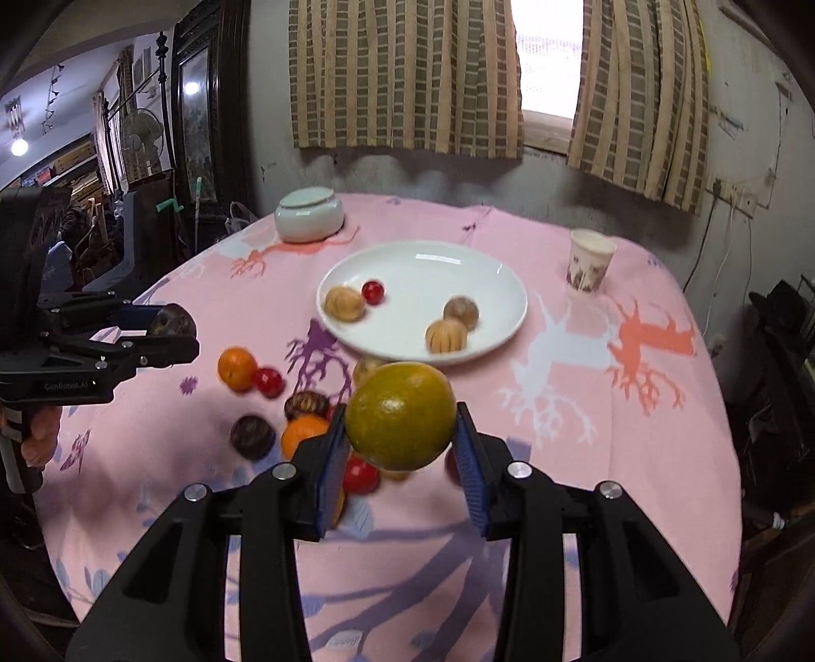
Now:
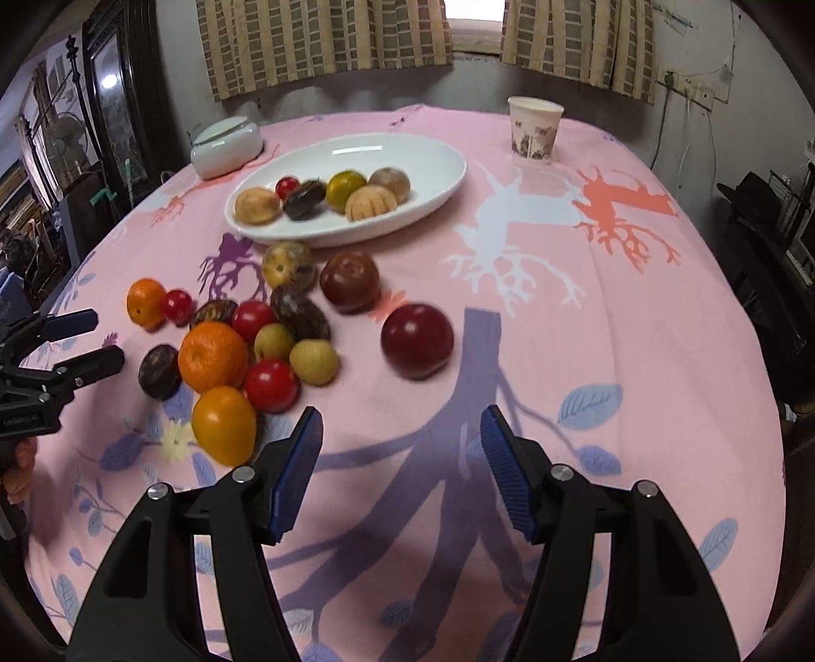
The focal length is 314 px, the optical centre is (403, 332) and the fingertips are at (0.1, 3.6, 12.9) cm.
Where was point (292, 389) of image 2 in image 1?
[374, 481]
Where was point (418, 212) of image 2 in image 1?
[484, 351]
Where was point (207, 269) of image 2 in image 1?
[296, 352]
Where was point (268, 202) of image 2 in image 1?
[356, 304]
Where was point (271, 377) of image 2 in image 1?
[360, 472]
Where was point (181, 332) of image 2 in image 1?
[271, 406]
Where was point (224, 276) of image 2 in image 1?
[314, 365]
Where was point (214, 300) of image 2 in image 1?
[306, 388]
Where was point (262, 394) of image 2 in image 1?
[351, 482]
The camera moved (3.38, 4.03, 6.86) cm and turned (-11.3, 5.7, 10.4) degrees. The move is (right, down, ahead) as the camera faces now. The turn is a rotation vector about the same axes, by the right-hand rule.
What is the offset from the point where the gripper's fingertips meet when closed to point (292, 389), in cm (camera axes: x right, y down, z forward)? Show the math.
Match in image 1: (374, 481)
Lens distortion: too large to triangulate
Depth ≈ 16.0 cm
Right of the camera ≈ -6.0 cm
Down from the camera ≈ 3.1 cm
Offset = (right, down, depth) - fingertips = (-6.0, 3.1, 16.0) - (0.1, 3.6, 12.9) = (-6.1, -0.5, 3.1) cm
Between the fingers? no
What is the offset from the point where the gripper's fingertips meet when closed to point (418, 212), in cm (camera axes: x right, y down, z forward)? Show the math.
Match in image 1: (484, 351)
Lens distortion: too large to triangulate
Depth ≈ 22.9 cm
Right of the camera ≈ 1.1 cm
Down from the camera ≈ -9.2 cm
Offset = (right, down, depth) - fingertips = (1.1, -9.2, 22.9) - (0.1, 3.6, 12.9) = (1.0, -12.8, 10.0) cm
Between the fingers? no
